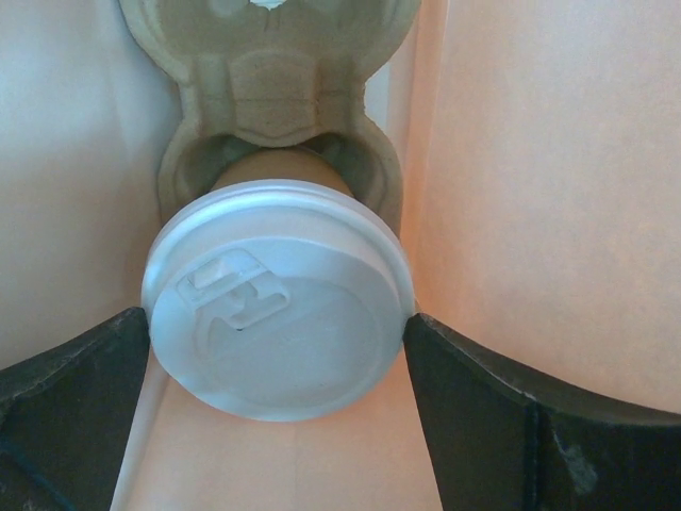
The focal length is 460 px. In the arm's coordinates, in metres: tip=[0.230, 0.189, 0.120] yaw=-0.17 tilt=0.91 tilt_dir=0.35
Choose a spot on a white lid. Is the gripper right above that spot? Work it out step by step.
White lid: at (278, 297)
Where the gripper would land: (274, 317)
Offset right in the image ≈ -0.006 m
Offset up in the image ≈ 0.012 m
Image right, in the arm's axes = (cos(yaw), sin(yaw)) = (cos(-0.17), sin(-0.17)) = (0.986, -0.169)
Image up, in the arm's axes = (-sin(yaw), cos(yaw)) = (0.169, 0.986)
Move = offset right * image right + offset up * image up = -0.006 * (0.986, -0.169) + 0.012 * (0.169, 0.986) = (-0.004, 0.013) m
Target = tip + move = (0.230, 0.189) + (-0.004, 0.013) = (0.226, 0.202) m
Length of the move = sqrt((-0.004)^2 + 0.013^2) = 0.014 m
Lined up (within 0.02 m)? 0.014 < 0.02, so yes
